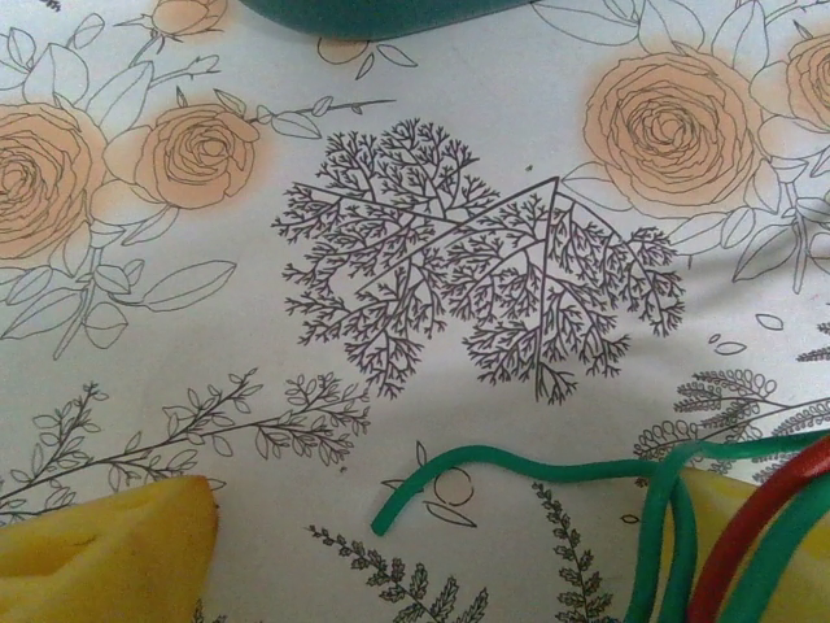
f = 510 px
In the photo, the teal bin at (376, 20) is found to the left of the gripper.
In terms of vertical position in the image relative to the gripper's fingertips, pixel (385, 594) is further down.
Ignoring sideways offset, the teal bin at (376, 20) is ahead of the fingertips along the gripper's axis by 2.0 inches.
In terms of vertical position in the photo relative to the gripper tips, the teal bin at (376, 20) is further up.
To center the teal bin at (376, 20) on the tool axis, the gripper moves 0.4 inches left and 3.2 inches up.
